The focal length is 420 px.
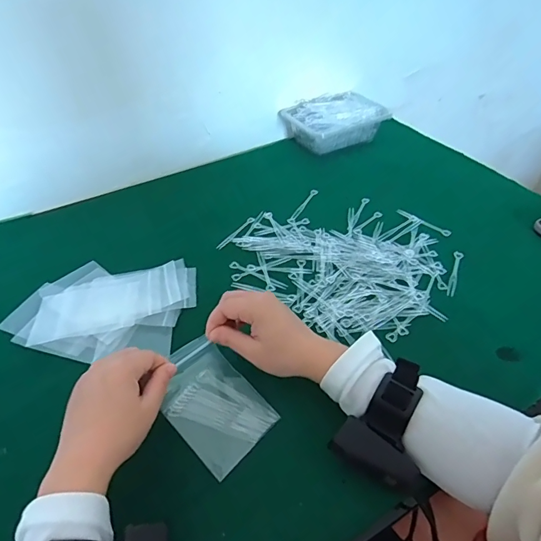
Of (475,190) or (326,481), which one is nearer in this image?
(326,481)

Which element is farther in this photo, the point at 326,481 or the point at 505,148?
the point at 505,148

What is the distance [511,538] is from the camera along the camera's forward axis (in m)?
0.304

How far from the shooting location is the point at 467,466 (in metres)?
0.343

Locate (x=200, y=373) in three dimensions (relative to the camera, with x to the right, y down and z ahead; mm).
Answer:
(-69, 103, 417)

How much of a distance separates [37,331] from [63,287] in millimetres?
74

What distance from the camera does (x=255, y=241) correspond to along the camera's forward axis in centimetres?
59.7

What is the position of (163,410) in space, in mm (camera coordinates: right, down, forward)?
(-99, 129, 387)

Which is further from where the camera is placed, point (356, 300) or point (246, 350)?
point (356, 300)

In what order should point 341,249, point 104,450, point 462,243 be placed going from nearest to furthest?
point 104,450 → point 341,249 → point 462,243

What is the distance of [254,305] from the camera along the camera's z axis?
400mm

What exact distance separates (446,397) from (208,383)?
0.721ft

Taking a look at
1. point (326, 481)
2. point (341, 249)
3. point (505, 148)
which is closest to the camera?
point (326, 481)

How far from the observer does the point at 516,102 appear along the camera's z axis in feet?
4.208

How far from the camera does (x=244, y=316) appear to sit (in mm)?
398

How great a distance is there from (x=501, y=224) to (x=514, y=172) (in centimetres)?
101.8

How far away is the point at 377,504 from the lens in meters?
0.453

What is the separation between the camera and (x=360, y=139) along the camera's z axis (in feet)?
2.565

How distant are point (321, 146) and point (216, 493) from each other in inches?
22.05

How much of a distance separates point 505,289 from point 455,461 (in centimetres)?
36.8

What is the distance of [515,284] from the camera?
61.5cm

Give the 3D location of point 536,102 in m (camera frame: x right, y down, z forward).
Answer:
(0.798, -0.504, 1.258)

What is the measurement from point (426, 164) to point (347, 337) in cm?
41.8
